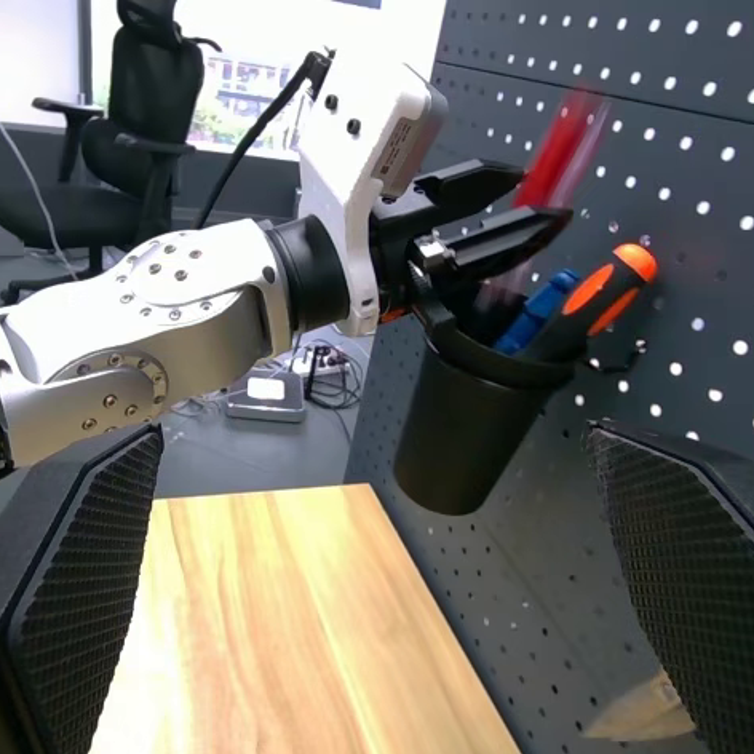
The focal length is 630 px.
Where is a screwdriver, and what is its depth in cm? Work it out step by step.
Position in the image: (599, 299)
Endpoints: (539, 360), (647, 251)
Apparent size = √((647 − 539)² + (360 − 251)²) = 153 px
Actual size ≈ 7.1 cm
Distance = focal length × actual size / apparent size = 630 × 7.1 / 153 = 29.2 cm
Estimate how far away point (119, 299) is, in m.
0.232
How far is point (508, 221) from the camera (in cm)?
27.6
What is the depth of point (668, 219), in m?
0.293
